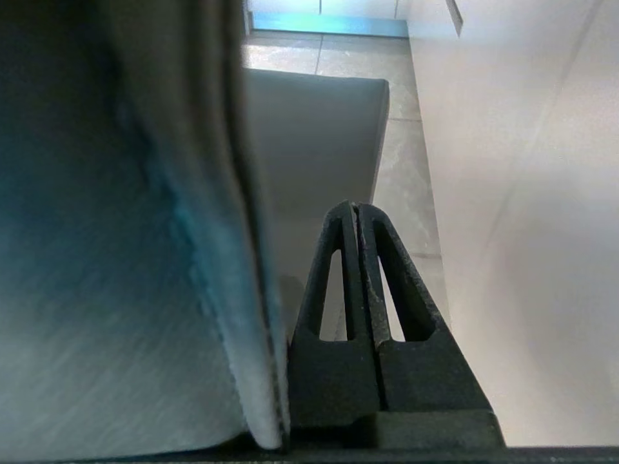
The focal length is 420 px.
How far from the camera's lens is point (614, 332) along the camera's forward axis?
369 mm

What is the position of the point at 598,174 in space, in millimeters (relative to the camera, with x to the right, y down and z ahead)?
(307, -61, 427)

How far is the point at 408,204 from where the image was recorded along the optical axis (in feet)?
3.83

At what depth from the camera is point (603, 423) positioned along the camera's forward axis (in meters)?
0.37

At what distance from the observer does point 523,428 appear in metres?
0.53

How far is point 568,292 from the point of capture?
461 mm

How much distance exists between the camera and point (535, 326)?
53.2 centimetres

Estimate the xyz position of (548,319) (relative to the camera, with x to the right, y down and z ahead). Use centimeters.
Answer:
(29.7, 10.9, 50.2)

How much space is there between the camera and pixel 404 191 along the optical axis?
1206mm

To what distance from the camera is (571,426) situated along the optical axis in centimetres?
42.0

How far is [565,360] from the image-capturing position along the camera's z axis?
0.45 metres

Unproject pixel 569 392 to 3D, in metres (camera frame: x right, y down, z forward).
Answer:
(0.280, 0.173, 0.433)

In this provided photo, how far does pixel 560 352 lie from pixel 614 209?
0.17 m
